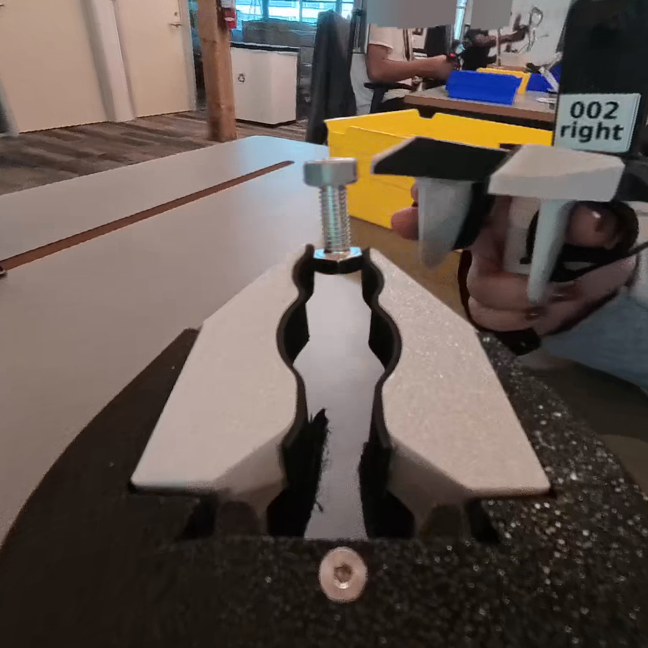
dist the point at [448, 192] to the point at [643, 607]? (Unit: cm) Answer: It comes to 16.2 cm.
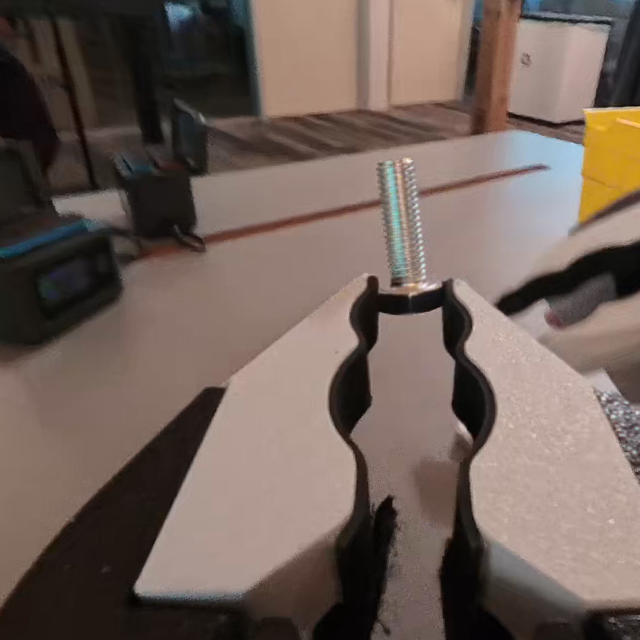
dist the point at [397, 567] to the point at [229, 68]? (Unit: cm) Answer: It comes to 432.9 cm.
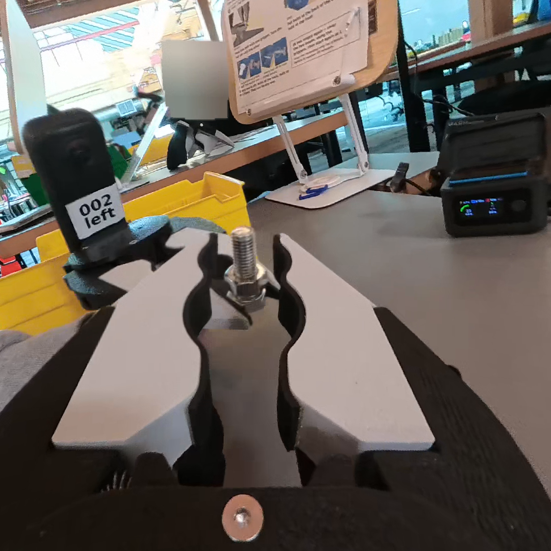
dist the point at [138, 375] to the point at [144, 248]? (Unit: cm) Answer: It comes to 16.6 cm.
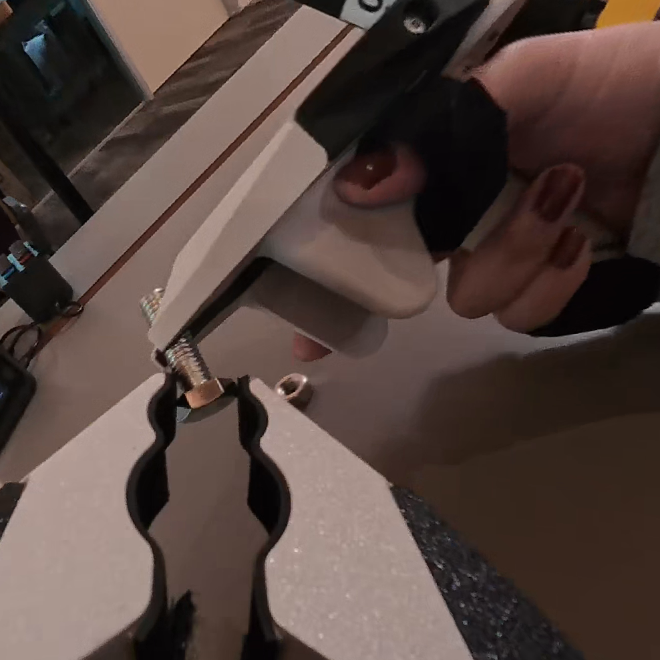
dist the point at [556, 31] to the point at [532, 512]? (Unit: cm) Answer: It comes to 15.4 cm.
